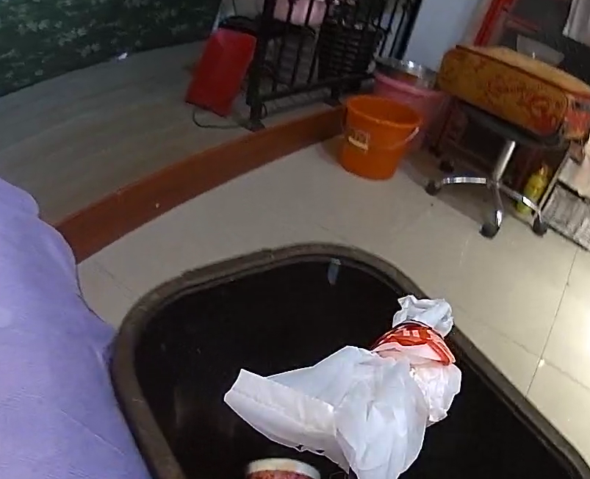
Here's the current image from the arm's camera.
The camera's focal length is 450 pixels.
<question>Order the point at 151,298 and the point at 414,129 by distance to the camera: which is closest?
a) the point at 414,129 b) the point at 151,298</question>
<answer>b</answer>
<question>Looking at this photo, what's the depth of the point at 214,459?
a) 2.03 meters b) 1.19 meters c) 0.41 meters d) 0.69 meters</question>
<answer>c</answer>
<question>The point at 200,447 or the point at 342,195: which one is farther away from the camera?
a) the point at 342,195 b) the point at 200,447</question>
<answer>a</answer>
